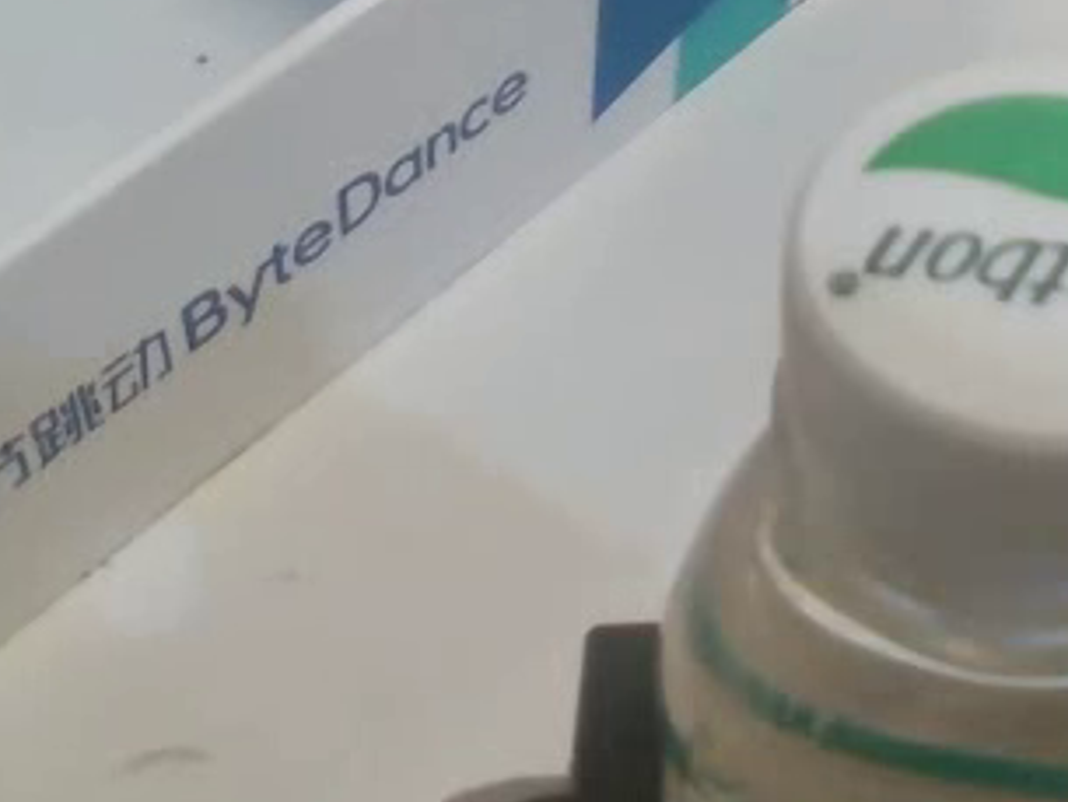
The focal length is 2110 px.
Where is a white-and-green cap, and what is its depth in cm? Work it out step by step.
Position in the image: (1048, 271)
Endpoints: (1017, 610), (1067, 66)
Size in pixels = sqrt((1067 - 1017)**2 + (610 - 66)**2) = 546 px
True size ~ 3.9 cm
Depth = focal length * true size / size in pixels = 2110 * 3.9 / 546 = 15.1 cm
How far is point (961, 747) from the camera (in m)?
0.15
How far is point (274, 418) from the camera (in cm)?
35.4
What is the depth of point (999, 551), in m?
0.14
